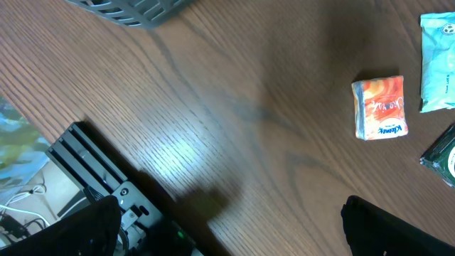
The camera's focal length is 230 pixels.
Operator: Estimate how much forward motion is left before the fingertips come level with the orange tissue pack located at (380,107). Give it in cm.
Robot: 18.4
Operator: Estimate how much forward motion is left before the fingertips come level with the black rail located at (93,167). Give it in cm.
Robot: 18.3
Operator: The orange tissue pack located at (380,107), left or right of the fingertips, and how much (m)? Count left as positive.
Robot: -0.179
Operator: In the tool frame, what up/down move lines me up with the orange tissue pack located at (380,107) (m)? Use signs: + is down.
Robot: 0.024
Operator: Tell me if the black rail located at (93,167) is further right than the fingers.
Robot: No.
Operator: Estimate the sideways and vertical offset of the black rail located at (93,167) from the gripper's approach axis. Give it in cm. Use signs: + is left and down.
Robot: [18.3, 11.1]
